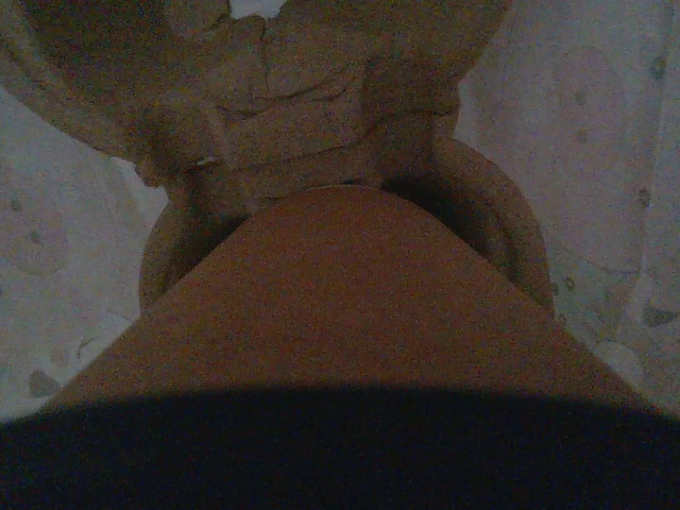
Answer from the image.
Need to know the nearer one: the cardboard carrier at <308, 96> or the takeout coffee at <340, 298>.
The takeout coffee

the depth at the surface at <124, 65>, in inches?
3.8 inches

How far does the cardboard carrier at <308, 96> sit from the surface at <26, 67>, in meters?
0.059 meters

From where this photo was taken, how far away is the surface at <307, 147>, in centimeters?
9.9 centimeters

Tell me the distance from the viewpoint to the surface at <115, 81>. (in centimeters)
9.3 centimeters

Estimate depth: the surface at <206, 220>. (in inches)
4.3 inches

